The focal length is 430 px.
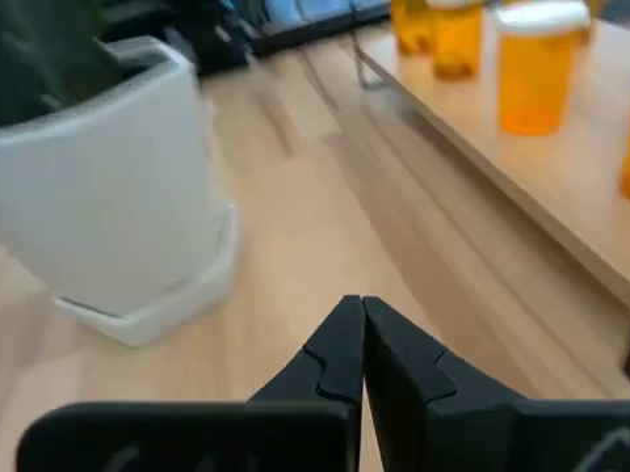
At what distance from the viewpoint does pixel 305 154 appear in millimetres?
384

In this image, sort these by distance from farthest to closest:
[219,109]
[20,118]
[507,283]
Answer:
1. [219,109]
2. [507,283]
3. [20,118]

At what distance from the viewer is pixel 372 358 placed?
0.087 metres

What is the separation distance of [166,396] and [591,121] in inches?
11.68

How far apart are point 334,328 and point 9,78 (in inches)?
7.74

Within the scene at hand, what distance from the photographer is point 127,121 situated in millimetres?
201

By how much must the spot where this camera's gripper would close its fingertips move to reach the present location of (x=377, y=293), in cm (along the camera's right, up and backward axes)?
(2.3, -1.4, -13.9)

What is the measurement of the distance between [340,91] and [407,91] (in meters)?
0.146

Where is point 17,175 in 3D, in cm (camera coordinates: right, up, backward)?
(-13.1, 2.7, -19.0)

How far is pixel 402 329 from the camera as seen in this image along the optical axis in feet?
0.274

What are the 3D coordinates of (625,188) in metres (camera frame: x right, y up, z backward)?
(0.150, 0.023, -0.200)

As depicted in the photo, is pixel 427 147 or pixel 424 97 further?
pixel 427 147

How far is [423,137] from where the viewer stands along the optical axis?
1.196ft

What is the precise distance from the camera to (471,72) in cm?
34.0

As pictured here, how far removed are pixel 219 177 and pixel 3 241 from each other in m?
0.188

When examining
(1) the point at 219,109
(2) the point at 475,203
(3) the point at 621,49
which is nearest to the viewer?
(2) the point at 475,203

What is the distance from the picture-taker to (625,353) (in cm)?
19.1

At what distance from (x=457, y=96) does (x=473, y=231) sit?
0.114 m

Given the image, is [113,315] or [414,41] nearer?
[113,315]

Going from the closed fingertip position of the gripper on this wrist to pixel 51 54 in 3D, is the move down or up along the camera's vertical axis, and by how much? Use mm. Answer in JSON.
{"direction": "up", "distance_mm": 100}

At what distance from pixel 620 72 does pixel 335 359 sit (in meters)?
0.341

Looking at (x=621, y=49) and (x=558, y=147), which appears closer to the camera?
(x=558, y=147)

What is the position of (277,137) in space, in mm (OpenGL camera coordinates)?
(-36, 98, -422)

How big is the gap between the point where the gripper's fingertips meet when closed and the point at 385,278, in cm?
14.9

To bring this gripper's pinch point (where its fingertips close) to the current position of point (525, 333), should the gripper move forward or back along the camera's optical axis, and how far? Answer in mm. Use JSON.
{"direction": "forward", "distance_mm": 100}

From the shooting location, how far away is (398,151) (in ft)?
1.167

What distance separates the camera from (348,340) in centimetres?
7.8
